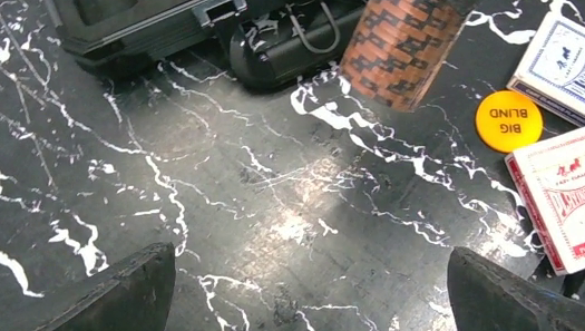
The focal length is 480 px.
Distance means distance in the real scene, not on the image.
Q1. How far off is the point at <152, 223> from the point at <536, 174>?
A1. 270mm

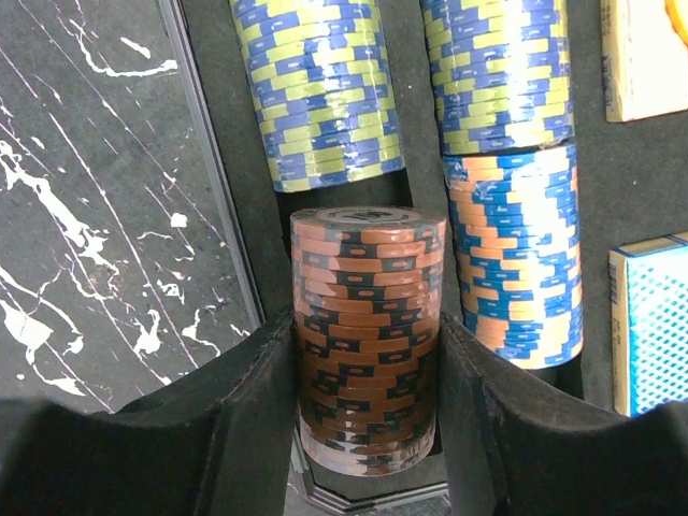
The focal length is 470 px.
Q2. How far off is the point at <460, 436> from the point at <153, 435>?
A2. 71mm

